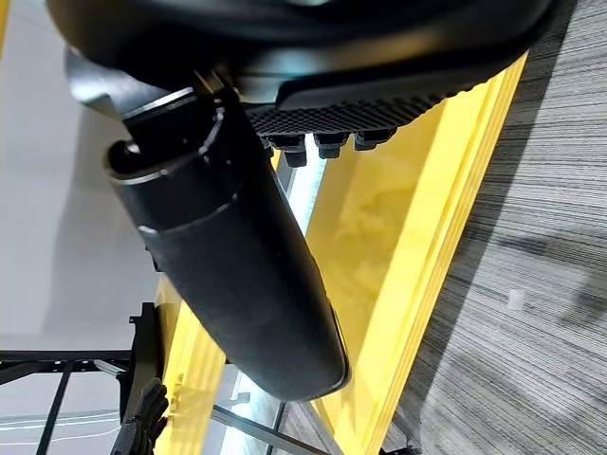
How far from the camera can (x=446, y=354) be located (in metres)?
0.653

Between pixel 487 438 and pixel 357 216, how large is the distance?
1.698 ft

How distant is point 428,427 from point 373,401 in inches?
8.17

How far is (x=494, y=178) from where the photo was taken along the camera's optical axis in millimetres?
635

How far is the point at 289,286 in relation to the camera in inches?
2.81

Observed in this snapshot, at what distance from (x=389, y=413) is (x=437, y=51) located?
669 mm

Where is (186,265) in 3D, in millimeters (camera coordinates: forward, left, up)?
(62, 25, -7)

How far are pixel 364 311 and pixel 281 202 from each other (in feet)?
1.981

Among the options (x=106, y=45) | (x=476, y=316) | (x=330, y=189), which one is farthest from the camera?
(x=330, y=189)

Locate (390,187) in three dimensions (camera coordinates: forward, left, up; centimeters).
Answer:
(63.0, -19.0, 10.4)

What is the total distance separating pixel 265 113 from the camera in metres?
0.068

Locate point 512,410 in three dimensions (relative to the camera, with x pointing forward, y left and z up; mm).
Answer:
(529, -387, -328)

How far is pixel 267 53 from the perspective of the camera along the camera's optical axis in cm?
5.0

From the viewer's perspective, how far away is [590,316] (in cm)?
46.4

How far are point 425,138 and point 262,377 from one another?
59.7 cm

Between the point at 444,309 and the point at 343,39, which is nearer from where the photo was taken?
the point at 343,39

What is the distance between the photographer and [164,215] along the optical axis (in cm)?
5.5

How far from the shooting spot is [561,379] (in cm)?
48.0

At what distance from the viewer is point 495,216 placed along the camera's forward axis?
0.619m

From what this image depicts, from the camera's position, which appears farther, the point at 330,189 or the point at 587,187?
the point at 330,189

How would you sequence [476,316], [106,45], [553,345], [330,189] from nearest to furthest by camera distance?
1. [106,45]
2. [553,345]
3. [476,316]
4. [330,189]

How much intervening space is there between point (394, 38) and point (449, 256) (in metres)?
0.554

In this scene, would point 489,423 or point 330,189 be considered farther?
point 330,189
